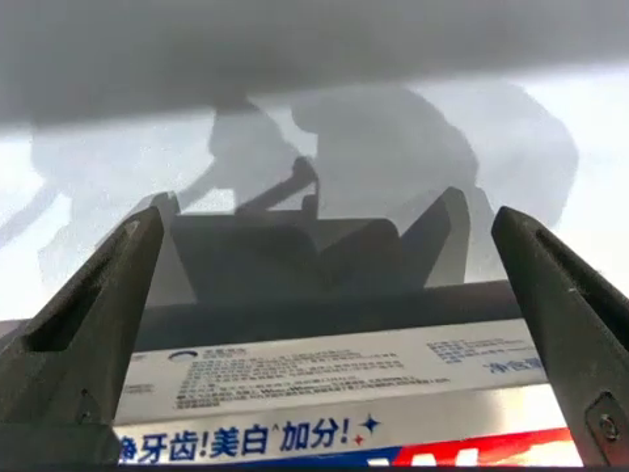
Depth of the spot at x=347, y=30 from the viewer in cm?
14.1 centimetres

distance from the spot at x=261, y=37 to the spot at x=486, y=33 in cm?
7.4 centimetres

From the spot at x=595, y=362, how far is the spot at x=215, y=21 in cm?
13.5 centimetres

What is the distance between the camera and the spot at x=595, y=362 in cm?
8.5 centimetres

Compute the depth of the spot at x=261, y=37 in camera coordinates. In cm, please.
13.9 centimetres

